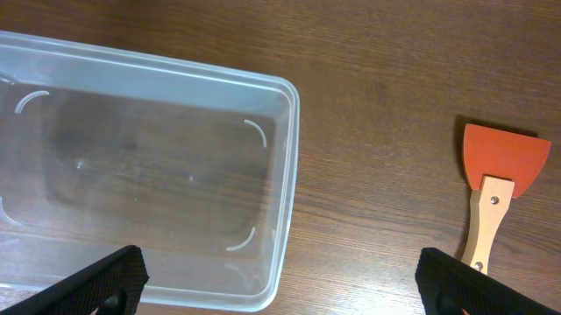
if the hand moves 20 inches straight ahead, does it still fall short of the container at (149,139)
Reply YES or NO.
NO
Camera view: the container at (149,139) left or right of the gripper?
left
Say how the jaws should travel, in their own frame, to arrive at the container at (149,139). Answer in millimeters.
left: 149 millimeters / down: 46 millimeters / forward: 232 millimeters
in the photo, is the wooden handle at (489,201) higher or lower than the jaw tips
higher
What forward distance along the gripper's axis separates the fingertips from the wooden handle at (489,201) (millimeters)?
194 millimeters
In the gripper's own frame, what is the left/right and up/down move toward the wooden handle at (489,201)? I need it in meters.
right: 0.23 meters / down: 0.10 meters
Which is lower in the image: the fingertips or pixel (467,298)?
pixel (467,298)
